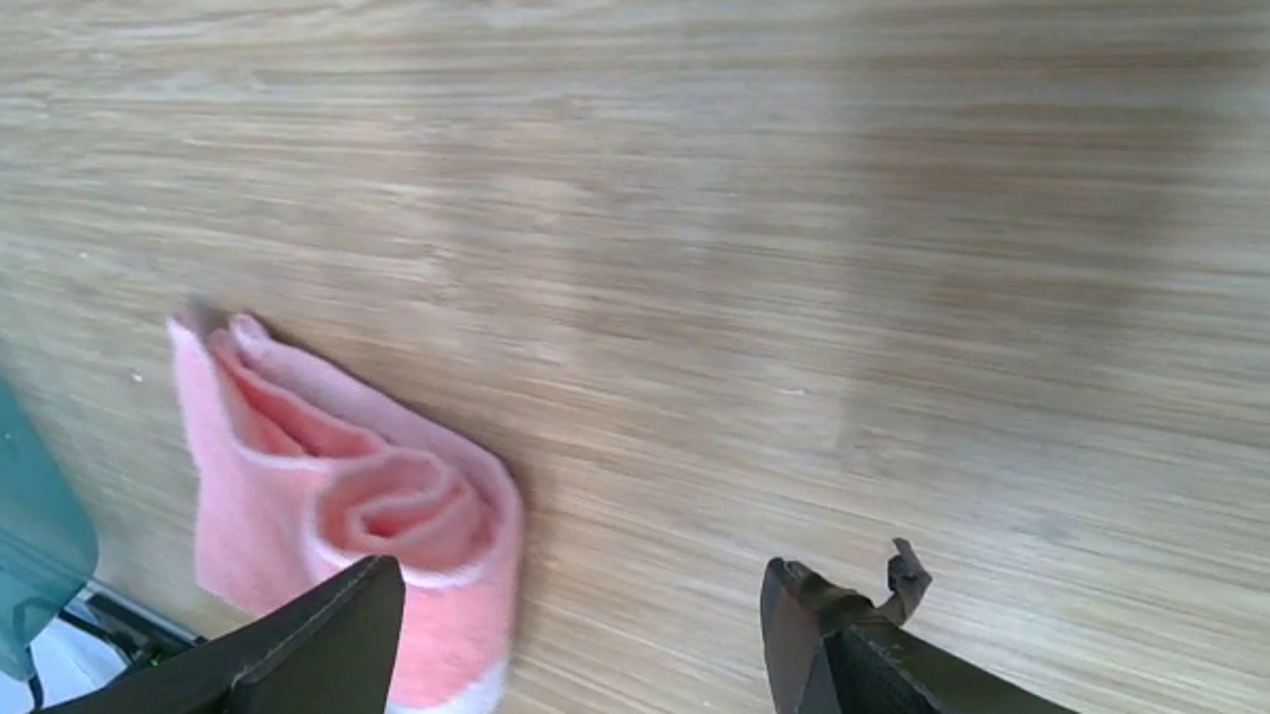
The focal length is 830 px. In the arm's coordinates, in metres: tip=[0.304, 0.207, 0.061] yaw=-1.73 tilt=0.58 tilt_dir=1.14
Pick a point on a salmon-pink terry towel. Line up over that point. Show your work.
Salmon-pink terry towel: pixel (323, 474)
Where the gripper would land: (705, 422)
Gap right in the picture: about -0.101 m
Gap up in the picture: about -0.042 m
Picture right, in the arm's axes = (cos(yaw), sin(yaw)) = (cos(-1.73), sin(-1.73)) = (-0.159, -0.987)
Picture up, in the arm's axes = (-sin(yaw), cos(yaw)) = (0.987, -0.159)
Move = gap right * picture right + gap up * picture up = -0.101 * (-0.159, -0.987) + (-0.042) * (0.987, -0.159) = (-0.025, 0.106) m
Target = tip + move = (0.304, 0.207) + (-0.025, 0.106) = (0.279, 0.313) m
Length of the move = sqrt((-0.025)^2 + 0.106^2) = 0.109 m
Lined up to begin with (within 0.02 m)? 0.109 >= 0.02, so no
